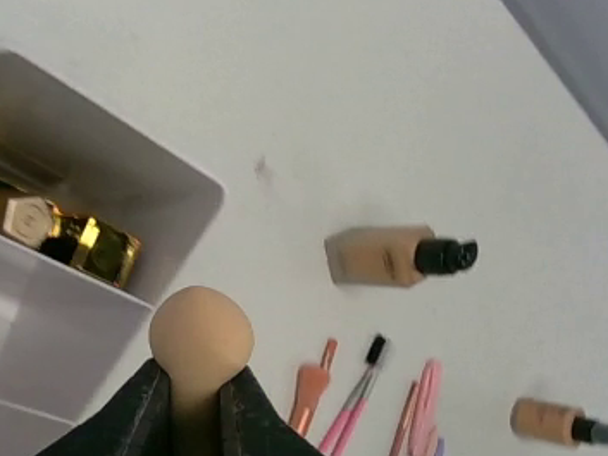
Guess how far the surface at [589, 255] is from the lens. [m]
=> 0.720 meters
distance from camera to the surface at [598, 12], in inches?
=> 25.1 inches
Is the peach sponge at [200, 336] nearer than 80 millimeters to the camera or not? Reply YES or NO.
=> NO
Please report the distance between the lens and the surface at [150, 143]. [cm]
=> 21.7 centimeters
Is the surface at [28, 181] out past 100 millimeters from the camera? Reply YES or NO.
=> YES
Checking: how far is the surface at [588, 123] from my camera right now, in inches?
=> 28.1 inches
